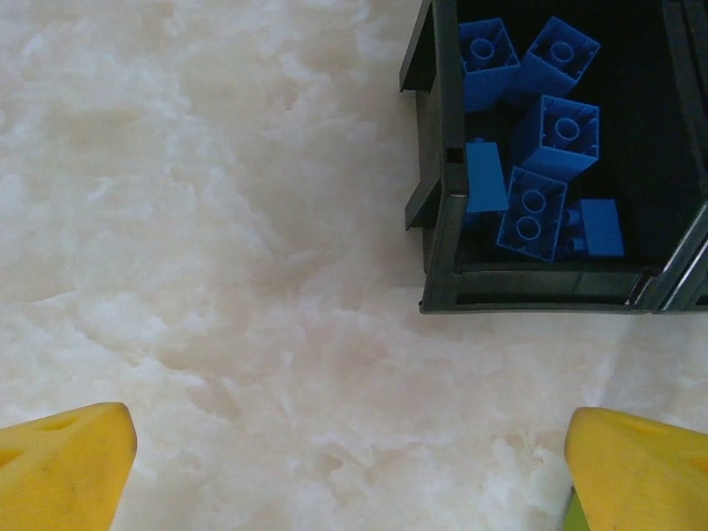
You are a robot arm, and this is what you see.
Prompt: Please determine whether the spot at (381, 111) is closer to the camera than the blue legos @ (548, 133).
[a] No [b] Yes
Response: a

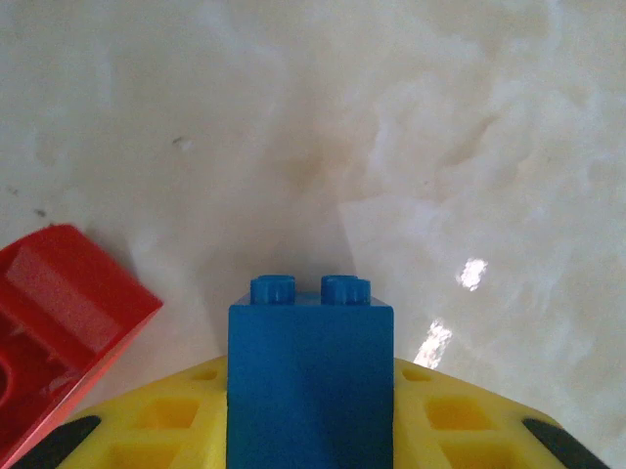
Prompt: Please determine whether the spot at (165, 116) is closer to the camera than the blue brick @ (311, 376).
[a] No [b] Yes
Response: a

